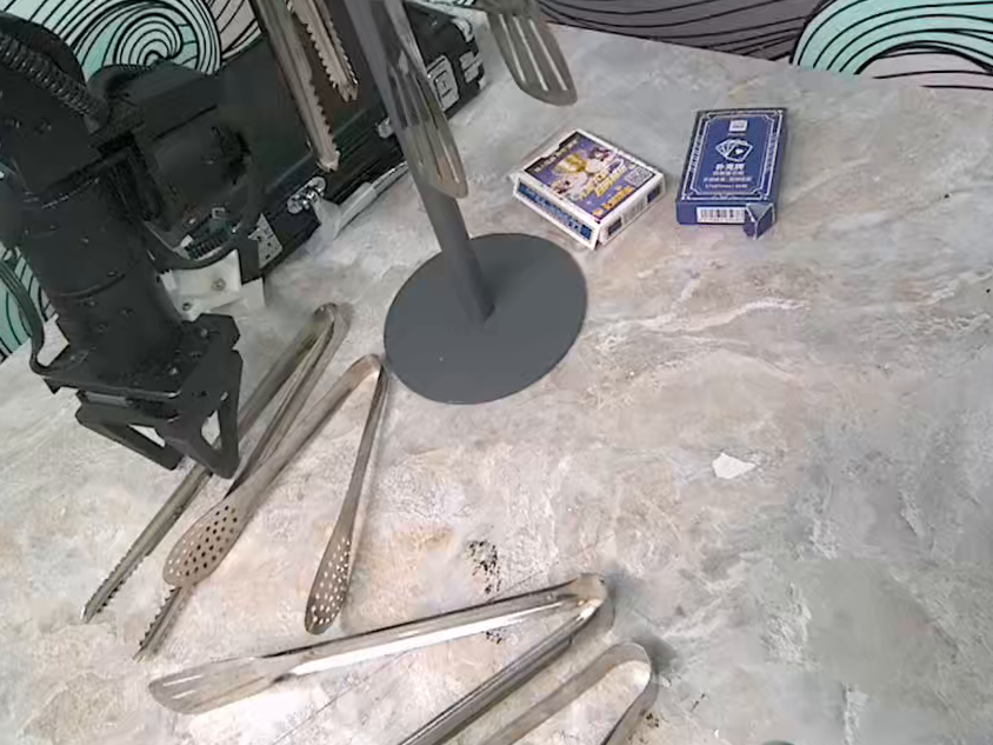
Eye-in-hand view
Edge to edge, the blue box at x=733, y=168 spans sixty-two millimetres.
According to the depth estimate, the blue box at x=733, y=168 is five hundred thirty-eight millimetres from the camera.
